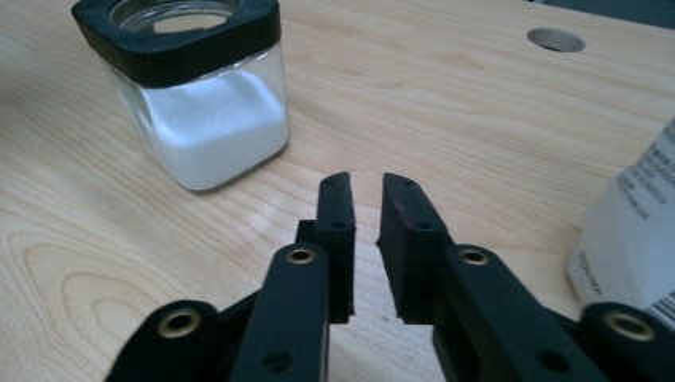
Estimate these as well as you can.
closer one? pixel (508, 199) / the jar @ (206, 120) jar @ (206, 120)
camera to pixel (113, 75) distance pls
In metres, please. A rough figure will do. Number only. 0.15
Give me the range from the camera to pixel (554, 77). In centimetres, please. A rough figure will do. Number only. 27
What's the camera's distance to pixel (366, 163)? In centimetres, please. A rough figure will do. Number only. 20
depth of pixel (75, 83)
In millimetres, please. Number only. 258
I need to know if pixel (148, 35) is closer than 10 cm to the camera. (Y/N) N
